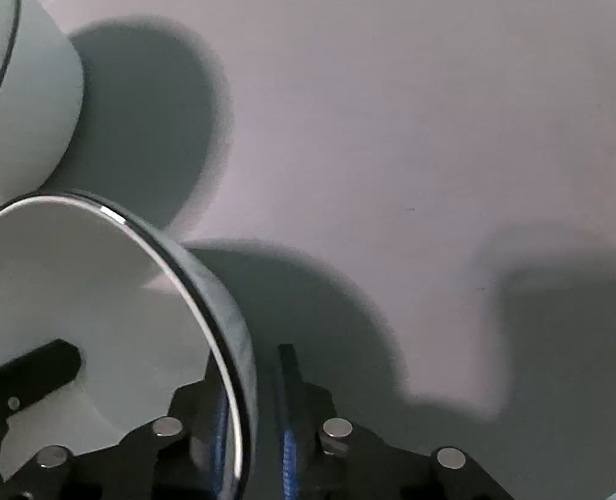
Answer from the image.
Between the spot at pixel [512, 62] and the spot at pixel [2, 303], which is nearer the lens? spot at pixel [2, 303]
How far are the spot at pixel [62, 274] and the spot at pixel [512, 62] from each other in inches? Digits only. 8.2
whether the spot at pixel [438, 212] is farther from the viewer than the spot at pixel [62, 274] Yes
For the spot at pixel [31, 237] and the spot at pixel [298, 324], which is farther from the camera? spot at pixel [298, 324]
